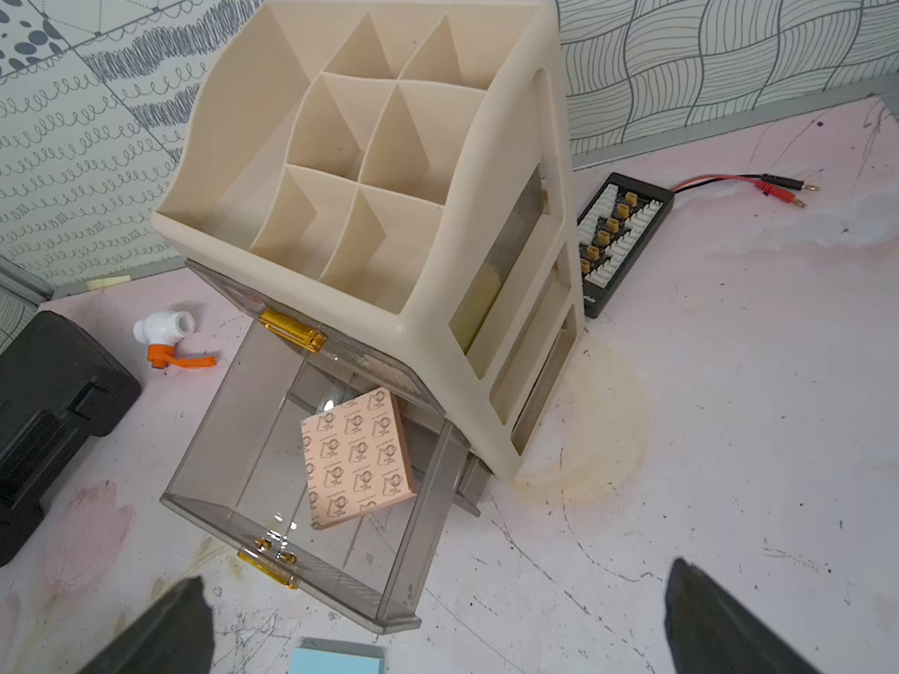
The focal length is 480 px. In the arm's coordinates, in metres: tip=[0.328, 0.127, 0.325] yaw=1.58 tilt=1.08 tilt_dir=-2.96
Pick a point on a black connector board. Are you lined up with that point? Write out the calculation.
Black connector board: pixel (623, 217)
Going straight down, the gripper lands at: (564, 652)
Offset right in the picture: about 0.105 m
Offset up in the picture: about 0.336 m
Picture right, in the arm's axes = (cos(yaw), sin(yaw)) = (cos(1.58), sin(1.58)) = (-0.009, 1.000)
Picture up, in the arm's axes = (-sin(yaw), cos(yaw)) = (-1.000, -0.009)
Move = offset right * picture right + offset up * picture up = 0.105 * (-0.009, 1.000) + 0.336 * (-1.000, -0.009) = (-0.337, 0.102) m
Target = tip + move = (0.328, 0.127) + (-0.337, 0.102) = (-0.009, 0.229) m
Length of the move = sqrt((-0.337)^2 + 0.102^2) = 0.352 m
Lined up (within 0.02 m)? 0.352 >= 0.02, so no
